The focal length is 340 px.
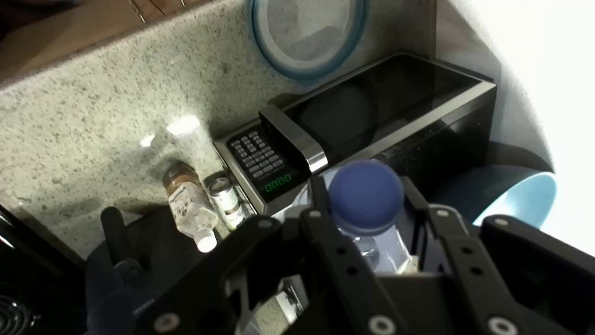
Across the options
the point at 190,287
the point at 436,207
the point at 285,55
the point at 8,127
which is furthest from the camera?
the point at 285,55

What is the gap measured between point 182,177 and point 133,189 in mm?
112

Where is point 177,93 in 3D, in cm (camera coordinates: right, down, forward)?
(-22.4, -13.6, 62.3)

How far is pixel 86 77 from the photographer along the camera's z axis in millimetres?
541

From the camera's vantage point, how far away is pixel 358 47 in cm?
76.0

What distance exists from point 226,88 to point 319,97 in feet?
0.629

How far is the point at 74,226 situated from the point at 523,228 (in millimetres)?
742

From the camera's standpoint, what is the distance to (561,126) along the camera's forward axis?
594 millimetres

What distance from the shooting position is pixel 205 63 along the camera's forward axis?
619 mm

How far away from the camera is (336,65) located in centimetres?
74.8

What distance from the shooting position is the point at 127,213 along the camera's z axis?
692mm

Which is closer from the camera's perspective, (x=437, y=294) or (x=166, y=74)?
(x=437, y=294)

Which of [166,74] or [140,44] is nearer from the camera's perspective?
[140,44]

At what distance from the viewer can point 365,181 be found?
0.491 feet

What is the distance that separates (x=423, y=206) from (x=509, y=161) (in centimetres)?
71.0

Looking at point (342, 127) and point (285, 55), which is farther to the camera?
point (285, 55)

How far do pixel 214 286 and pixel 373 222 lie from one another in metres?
0.075

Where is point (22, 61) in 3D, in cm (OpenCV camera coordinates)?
(-59.1, -22.8, 72.7)

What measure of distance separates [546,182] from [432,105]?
0.848 feet

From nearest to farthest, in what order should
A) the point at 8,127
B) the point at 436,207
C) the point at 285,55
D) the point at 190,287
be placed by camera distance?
the point at 190,287
the point at 436,207
the point at 8,127
the point at 285,55

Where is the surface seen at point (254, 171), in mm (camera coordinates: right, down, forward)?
(-76, 5, 571)

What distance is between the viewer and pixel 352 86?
2.366 feet

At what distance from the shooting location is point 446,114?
0.578 meters
